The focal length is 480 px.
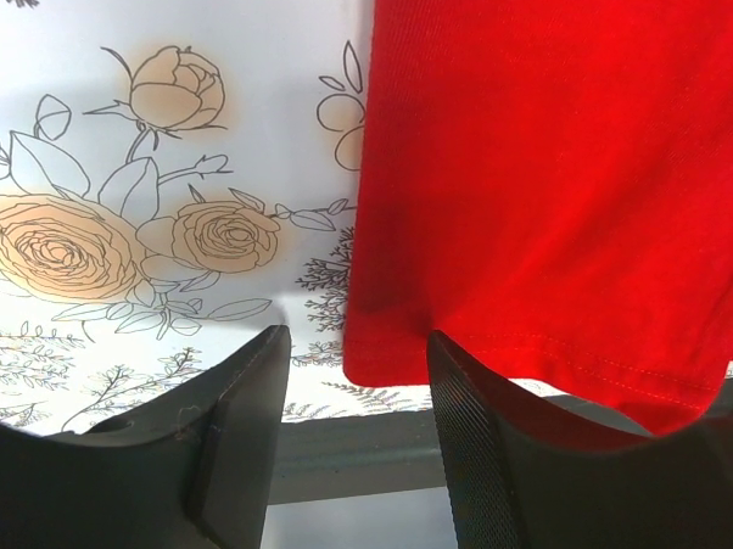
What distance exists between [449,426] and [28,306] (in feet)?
0.391

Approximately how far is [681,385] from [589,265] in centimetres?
5.7

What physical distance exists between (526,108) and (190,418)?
8.7 centimetres

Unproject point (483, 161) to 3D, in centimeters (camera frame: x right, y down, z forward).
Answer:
(2.6, -2.5, 10.7)

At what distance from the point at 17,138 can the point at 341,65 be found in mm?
66

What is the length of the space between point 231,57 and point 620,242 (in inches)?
4.19

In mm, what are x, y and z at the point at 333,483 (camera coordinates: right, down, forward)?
(-20, 125, 283)

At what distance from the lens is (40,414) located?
179mm

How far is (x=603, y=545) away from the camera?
0.156 feet

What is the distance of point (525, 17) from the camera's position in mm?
85

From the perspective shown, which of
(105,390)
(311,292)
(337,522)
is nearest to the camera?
(311,292)

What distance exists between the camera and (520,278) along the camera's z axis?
0.137 metres

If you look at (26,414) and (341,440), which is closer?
(26,414)

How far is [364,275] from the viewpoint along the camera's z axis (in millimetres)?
133

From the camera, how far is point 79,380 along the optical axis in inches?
6.45

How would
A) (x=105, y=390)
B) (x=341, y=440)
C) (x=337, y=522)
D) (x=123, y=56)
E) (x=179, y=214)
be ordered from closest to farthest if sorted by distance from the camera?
(x=123, y=56), (x=179, y=214), (x=105, y=390), (x=341, y=440), (x=337, y=522)

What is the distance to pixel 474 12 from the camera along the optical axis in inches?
3.29

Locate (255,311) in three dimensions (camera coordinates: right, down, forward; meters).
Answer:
(-0.034, 0.011, 0.145)

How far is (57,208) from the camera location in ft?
0.351

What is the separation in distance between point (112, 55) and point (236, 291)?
70 mm

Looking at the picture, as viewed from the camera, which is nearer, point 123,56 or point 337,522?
point 123,56

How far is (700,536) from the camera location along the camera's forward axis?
35mm

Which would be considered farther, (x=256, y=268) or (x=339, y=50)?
(x=256, y=268)
